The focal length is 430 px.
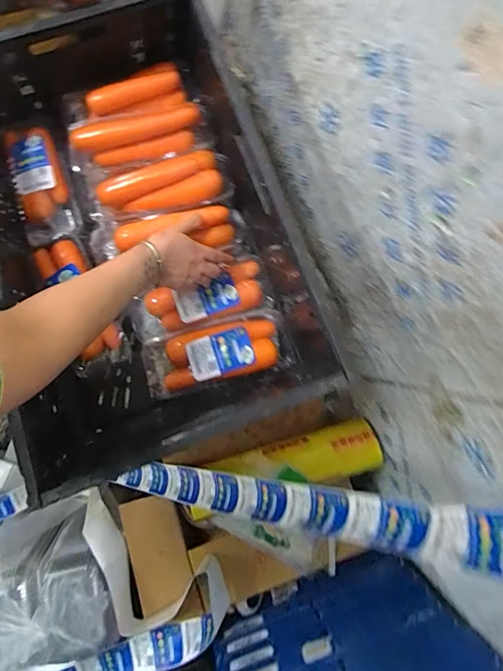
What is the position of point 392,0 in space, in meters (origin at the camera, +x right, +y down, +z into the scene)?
(0.133, -0.317, 0.371)

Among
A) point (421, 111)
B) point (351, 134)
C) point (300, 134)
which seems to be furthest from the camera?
point (300, 134)

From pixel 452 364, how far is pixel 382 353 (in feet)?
0.588

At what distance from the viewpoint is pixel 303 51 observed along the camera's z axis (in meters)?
0.555

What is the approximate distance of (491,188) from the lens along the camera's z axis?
1.243 feet

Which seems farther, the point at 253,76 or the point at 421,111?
the point at 253,76

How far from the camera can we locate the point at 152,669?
931mm

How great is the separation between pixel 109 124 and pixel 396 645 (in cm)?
93.1

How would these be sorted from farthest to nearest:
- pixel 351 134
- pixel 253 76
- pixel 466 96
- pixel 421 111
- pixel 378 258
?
pixel 253 76, pixel 378 258, pixel 351 134, pixel 421 111, pixel 466 96

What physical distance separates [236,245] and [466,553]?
0.473m

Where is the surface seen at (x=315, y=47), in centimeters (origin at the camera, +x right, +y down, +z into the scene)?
(8.6, -38.7, 52.5)

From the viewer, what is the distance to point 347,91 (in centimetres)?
50.1

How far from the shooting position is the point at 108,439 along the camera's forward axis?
70.8 centimetres

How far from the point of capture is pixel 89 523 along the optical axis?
98.3cm

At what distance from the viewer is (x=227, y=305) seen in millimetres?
695

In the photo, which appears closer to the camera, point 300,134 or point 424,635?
point 300,134

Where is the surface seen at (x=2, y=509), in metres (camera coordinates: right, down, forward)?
(-0.636, 0.423, 1.120)

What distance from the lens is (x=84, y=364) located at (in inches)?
26.43

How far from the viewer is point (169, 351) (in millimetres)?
690

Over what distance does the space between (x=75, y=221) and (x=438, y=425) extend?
0.644m

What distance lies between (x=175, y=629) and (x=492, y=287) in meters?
0.874

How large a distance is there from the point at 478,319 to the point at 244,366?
326 millimetres
